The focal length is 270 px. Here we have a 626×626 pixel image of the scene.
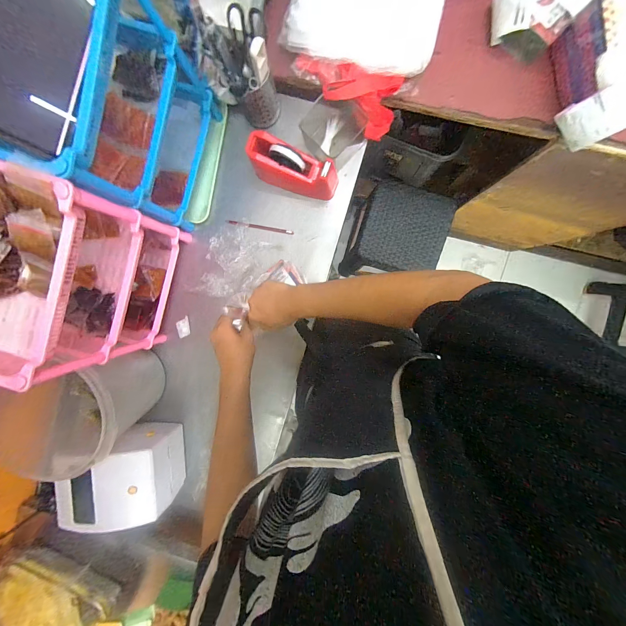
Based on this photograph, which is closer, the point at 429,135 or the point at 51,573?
the point at 51,573

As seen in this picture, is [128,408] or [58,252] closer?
[58,252]

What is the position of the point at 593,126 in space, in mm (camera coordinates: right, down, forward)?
(521, -346, 494)

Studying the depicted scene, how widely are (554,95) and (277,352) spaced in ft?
2.759

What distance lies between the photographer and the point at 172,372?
0.722 meters

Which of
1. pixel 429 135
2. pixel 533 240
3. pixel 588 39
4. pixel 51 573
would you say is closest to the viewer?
pixel 588 39

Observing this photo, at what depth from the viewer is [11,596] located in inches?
24.60

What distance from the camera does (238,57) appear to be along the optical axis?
0.519m

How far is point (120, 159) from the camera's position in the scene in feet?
1.689

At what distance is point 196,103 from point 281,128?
0.641 feet

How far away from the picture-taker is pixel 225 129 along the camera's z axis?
0.649m

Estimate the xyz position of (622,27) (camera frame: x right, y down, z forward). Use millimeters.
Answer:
(521, -480, 447)

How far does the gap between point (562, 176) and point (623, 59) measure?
0.389m

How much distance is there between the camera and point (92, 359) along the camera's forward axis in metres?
0.500

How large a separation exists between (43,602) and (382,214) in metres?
1.352

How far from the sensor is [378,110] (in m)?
0.574

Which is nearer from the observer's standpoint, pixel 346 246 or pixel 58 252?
pixel 58 252

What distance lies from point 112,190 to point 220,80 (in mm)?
356

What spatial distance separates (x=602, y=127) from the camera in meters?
0.485

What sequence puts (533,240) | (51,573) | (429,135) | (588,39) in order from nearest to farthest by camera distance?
(588,39), (51,573), (429,135), (533,240)

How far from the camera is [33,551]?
25.36 inches

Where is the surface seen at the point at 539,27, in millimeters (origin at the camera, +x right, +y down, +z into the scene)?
(433, -545, 508)

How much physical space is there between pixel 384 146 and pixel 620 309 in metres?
1.330
